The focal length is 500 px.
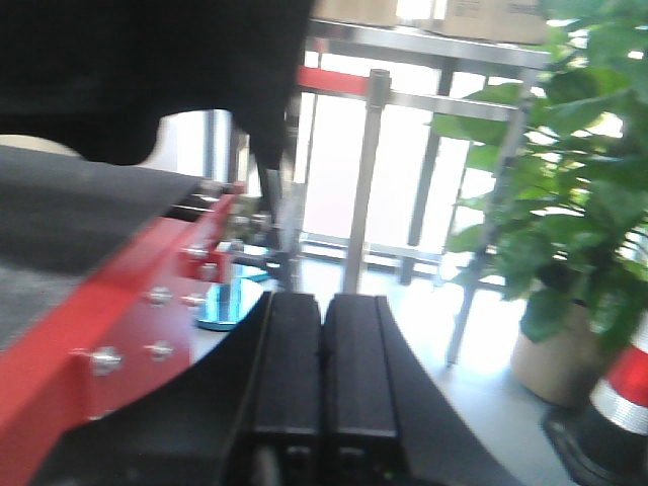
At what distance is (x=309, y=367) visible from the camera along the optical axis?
8.9 cm

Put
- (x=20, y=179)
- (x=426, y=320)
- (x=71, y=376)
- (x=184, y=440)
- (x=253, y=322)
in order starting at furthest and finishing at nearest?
(x=426, y=320), (x=20, y=179), (x=71, y=376), (x=253, y=322), (x=184, y=440)

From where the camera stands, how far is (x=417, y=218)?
1928 millimetres

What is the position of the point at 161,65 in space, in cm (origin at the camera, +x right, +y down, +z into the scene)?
(-10.4, -10.5, 34.4)

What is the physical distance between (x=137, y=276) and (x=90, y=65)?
0.500 feet

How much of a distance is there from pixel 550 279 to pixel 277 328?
4.627ft

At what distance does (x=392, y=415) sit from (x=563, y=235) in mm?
1189

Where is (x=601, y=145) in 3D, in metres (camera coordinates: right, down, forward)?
(0.671, -0.169, 1.172)

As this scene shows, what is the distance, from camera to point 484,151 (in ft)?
4.710

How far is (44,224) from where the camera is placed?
433 mm

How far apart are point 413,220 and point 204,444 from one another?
1915 mm

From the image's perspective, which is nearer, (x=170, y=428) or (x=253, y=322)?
(x=170, y=428)

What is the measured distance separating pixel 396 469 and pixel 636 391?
1.314 m

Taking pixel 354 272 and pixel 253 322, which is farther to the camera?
pixel 354 272

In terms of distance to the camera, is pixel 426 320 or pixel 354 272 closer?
pixel 354 272

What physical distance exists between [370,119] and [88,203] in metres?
0.835

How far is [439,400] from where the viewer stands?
8.6cm

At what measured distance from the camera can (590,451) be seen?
48.08 inches

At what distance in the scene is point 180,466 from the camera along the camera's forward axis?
62mm

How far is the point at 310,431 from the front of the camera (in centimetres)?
7.6

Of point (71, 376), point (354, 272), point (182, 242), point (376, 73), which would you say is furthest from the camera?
point (354, 272)

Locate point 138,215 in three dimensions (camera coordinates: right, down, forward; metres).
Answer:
(-0.167, -0.003, 0.479)

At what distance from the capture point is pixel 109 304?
0.339 m
